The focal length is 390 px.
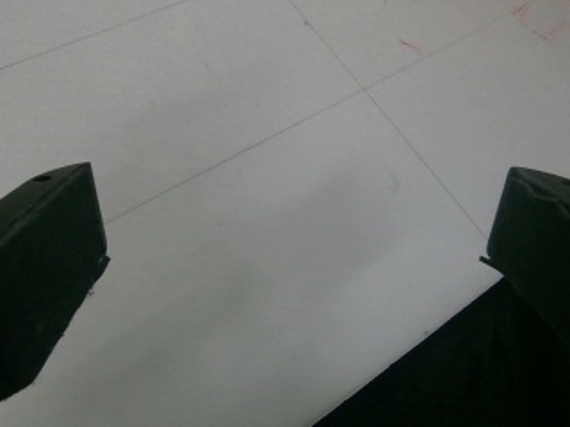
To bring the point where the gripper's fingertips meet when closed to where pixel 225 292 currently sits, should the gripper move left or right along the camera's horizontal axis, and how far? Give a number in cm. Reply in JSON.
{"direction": "left", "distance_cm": 2.5}

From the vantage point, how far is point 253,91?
0.610 feet

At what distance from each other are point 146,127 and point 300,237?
84 millimetres

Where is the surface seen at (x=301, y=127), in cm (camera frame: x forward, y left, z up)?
(18.2, -0.8, 4.1)

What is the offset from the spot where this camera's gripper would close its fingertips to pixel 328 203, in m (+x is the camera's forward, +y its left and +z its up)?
(0.063, -0.018, 0.000)

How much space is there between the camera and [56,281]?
0.231 ft

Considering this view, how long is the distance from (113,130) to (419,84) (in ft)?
0.500

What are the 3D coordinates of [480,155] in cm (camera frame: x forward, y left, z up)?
(19.2, -9.5, 2.8)

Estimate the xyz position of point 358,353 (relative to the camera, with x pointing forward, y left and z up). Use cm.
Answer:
(15.1, -2.9, -5.4)

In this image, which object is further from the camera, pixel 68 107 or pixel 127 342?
pixel 68 107

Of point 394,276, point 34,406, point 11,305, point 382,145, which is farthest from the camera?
point 382,145

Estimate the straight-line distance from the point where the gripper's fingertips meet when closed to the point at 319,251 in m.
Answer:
0.060

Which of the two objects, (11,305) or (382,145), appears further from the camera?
(382,145)

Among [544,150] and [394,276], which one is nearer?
[394,276]

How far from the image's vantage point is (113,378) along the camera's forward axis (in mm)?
135

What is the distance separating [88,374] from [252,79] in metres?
0.145

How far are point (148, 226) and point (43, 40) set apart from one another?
0.359 ft

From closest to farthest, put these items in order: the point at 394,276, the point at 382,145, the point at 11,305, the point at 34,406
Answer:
the point at 11,305 < the point at 34,406 < the point at 394,276 < the point at 382,145

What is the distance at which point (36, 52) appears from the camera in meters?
0.177

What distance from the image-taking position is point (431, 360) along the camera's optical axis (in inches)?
5.99

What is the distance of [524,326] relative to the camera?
0.527 feet

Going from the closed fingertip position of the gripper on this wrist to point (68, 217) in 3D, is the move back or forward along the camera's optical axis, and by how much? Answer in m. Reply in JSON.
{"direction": "back", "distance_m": 0.034}

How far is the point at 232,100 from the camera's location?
0.598 ft

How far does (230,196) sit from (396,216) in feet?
0.242

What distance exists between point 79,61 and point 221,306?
13.3cm

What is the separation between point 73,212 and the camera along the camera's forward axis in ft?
0.247

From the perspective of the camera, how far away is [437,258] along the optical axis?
6.66 inches
